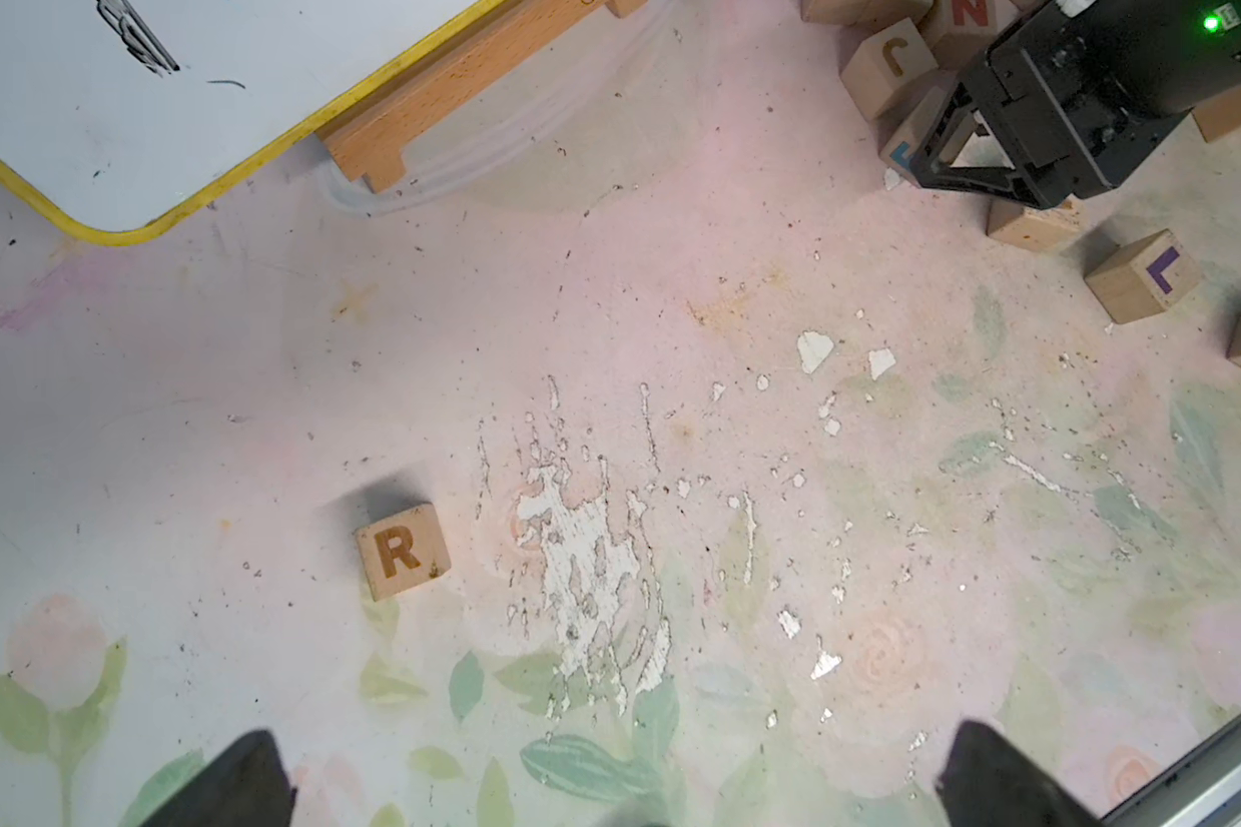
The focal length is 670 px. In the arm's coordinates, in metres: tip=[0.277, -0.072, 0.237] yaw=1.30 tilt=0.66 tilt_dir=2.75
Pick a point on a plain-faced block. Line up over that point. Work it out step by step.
Plain-faced block: pixel (891, 62)
Going straight down, the gripper lands at: (572, 562)
Offset right in the image ~ 0.158 m
Offset up in the image ~ 0.227 m
Image right, in the arm's axes = (cos(yaw), sin(yaw)) = (cos(1.30), sin(1.30)) = (0.267, 0.964)
Image up, in the arm's axes = (-sin(yaw), cos(yaw)) = (-0.964, 0.267)
Move = offset right * image right + offset up * image up = 0.158 * (0.267, 0.964) + 0.227 * (-0.964, 0.267) = (-0.177, 0.213) m
Goal = tip + move = (0.277, -0.072) + (-0.177, 0.213) = (0.100, 0.141) m
Length of the move = sqrt((-0.177)**2 + 0.213**2) = 0.277 m
Lined up before the move (within 0.02 m)? 0.277 >= 0.02, so no
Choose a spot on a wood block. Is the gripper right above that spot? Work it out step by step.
Wood block: pixel (405, 550)
Going straight down, the gripper lands at: (572, 562)
Offset right in the image ~ -0.072 m
Offset up in the image ~ 0.008 m
Image right, in the arm's axes = (cos(yaw), sin(yaw)) = (cos(1.30), sin(1.30)) = (0.267, 0.964)
Image up, in the arm's axes = (-sin(yaw), cos(yaw)) = (-0.964, 0.267)
Move = offset right * image right + offset up * image up = -0.072 * (0.267, 0.964) + 0.008 * (-0.964, 0.267) = (-0.027, -0.067) m
Goal = tip + move = (0.277, -0.072) + (-0.027, -0.067) = (0.250, -0.139) m
Length of the move = sqrt((-0.027)**2 + (-0.067)**2) = 0.072 m
Lined up (within 0.02 m)? 0.072 >= 0.02, so no
